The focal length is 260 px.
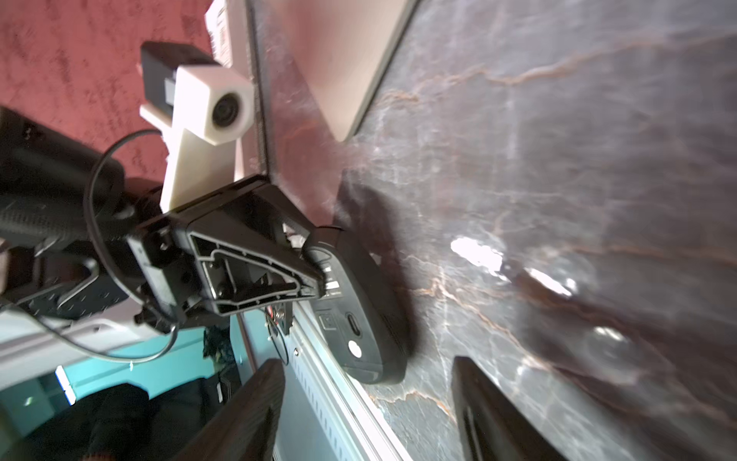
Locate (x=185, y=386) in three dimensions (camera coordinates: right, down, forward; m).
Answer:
(-0.642, 0.540, 0.929)

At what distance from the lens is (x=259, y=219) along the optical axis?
0.633 ft

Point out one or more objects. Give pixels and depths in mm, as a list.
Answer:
- mouse (359, 311): 141 mm

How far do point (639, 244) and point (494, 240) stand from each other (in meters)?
0.041

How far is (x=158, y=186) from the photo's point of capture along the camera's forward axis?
20.6cm

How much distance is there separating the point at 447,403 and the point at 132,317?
339mm

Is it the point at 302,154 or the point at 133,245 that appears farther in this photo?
the point at 302,154

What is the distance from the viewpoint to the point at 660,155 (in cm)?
6.7

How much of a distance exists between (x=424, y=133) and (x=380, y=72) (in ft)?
0.130

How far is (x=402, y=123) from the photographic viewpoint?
0.450 feet

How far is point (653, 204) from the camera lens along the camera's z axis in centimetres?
7.0

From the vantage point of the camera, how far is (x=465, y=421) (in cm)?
8.7

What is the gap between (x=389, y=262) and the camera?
0.541 feet

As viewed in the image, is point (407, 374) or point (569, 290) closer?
point (569, 290)

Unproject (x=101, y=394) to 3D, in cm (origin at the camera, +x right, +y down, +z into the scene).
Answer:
(-81.5, 49.1, 80.4)

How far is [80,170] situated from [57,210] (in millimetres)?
26

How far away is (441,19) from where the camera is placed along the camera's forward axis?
0.110 metres

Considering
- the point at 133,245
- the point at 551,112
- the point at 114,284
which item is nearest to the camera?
the point at 551,112
